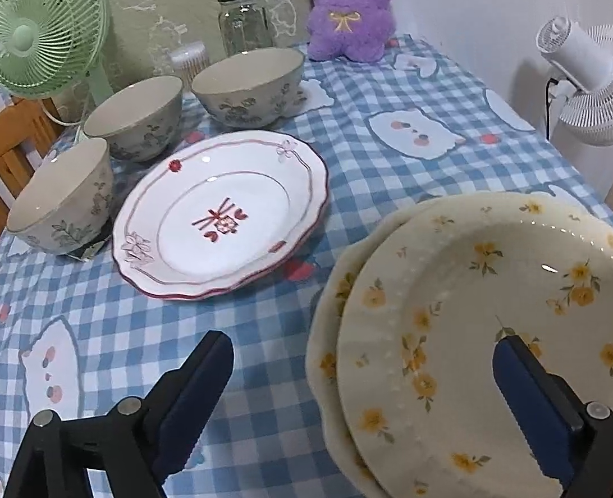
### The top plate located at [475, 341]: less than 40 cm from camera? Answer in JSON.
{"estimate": true}

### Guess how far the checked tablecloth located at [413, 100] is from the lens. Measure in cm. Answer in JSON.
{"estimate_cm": 37.0}

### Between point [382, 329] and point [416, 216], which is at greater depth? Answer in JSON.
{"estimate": "point [416, 216]"}

